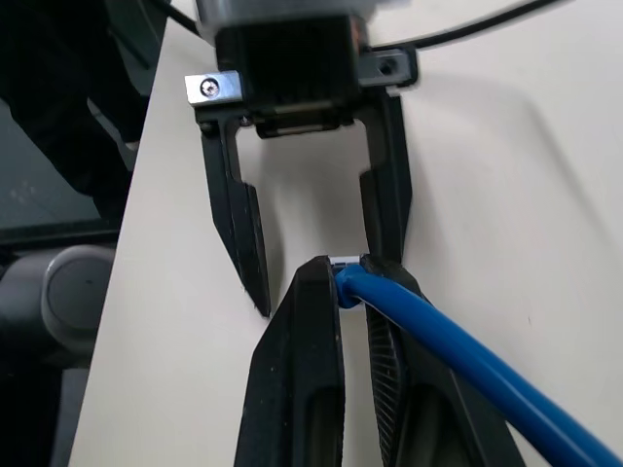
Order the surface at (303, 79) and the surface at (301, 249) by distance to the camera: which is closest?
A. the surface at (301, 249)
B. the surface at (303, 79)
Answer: B
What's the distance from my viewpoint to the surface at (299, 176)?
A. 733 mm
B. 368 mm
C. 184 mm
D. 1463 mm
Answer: C
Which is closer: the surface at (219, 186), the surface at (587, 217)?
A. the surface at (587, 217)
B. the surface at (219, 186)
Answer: B
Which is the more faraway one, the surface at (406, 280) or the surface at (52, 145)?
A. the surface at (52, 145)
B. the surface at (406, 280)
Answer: A
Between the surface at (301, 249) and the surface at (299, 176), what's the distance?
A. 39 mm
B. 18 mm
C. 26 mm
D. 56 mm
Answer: A
